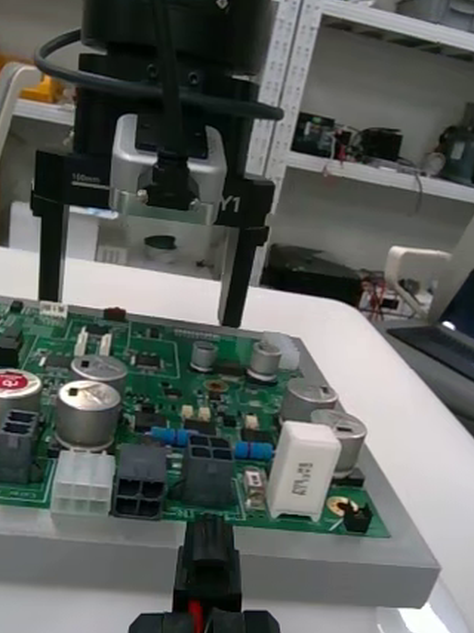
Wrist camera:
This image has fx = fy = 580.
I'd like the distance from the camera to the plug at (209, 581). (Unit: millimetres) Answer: Seen from the camera, the plug at (209, 581) lies at a depth of 110 mm.
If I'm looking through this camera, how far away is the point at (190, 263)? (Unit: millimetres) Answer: Along the camera's viewing axis, the point at (190, 263) is 2913 mm out.
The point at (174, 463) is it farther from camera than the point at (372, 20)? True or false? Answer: False.
